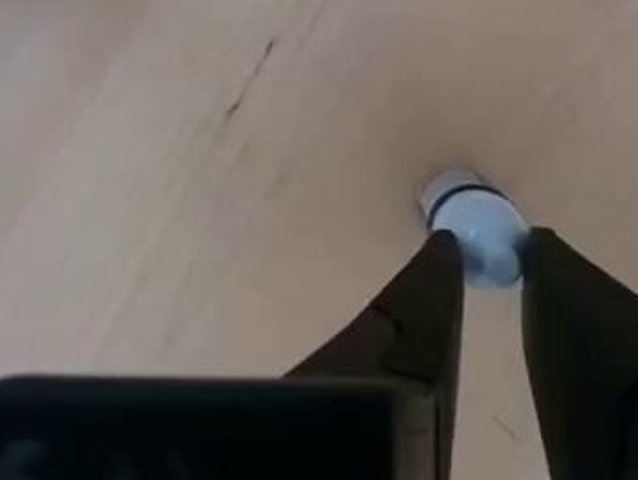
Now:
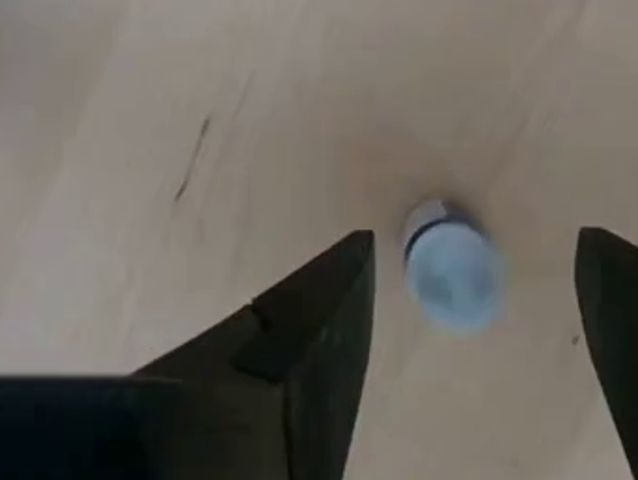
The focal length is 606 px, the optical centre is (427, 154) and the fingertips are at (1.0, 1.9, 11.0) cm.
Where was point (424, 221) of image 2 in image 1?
[456, 183]
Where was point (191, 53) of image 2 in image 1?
out of view
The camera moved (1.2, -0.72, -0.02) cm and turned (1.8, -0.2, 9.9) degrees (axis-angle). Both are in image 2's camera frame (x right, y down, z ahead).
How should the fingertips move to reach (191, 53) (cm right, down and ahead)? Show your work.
In image 1: out of view, so can't triangulate
Depth ~ 13.5 cm
Right of the camera = (x - centre x) * depth / focal length = (191 - 427) * 13.5 / 606 = -5.3 cm
Down from the camera = (y - centre y) * depth / focal length = (53 - 154) * 13.5 / 606 = -2.2 cm
Offset = (right, down, depth) - fingertips = (-5.3, -2.2, 13.5) - (1.0, 1.9, 11.0) = (-6.3, -4.1, 2.5) cm
Would the fingertips close on that exact spot? no
